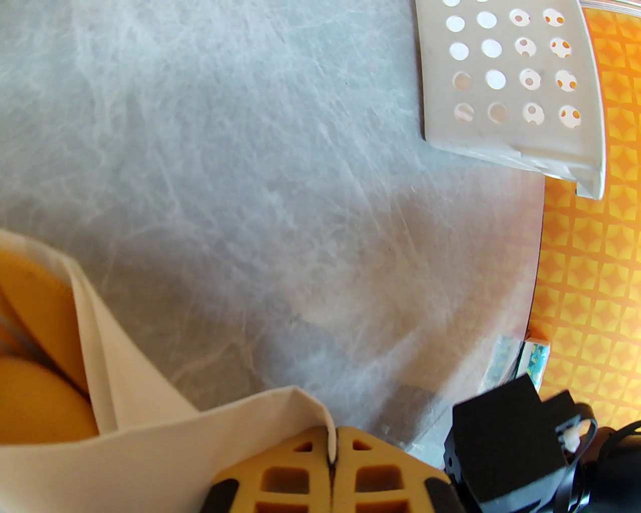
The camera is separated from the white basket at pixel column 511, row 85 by 4 inches.
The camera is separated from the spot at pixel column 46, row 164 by 2 inches.
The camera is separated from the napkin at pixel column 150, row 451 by 2 inches.
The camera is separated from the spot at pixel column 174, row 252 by 3 inches.
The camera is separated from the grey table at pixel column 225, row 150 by 3 inches.
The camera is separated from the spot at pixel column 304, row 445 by 3 inches.
